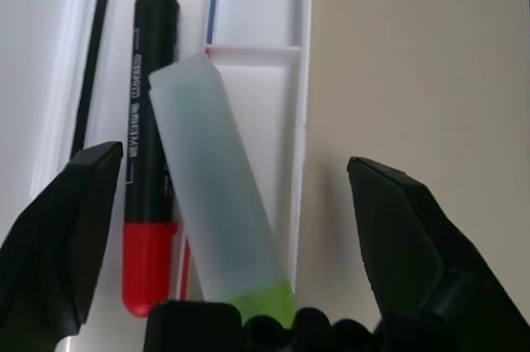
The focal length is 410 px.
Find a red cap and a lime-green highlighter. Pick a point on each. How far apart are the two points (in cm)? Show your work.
Red cap: pixel (146, 239), depth ≈ 13.7 cm
Lime-green highlighter: pixel (226, 223), depth ≈ 12.9 cm
Offset in the image plane ≈ 2.8 cm
Depth offset = 13.7 − 12.9 = 0.8 cm
Total distance = √(offset in the image plane² + depth offset²) = √(2.8² + 0.8²) = 2.9 cm
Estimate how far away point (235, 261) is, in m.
0.13
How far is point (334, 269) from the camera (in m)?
0.14
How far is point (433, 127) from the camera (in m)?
0.14
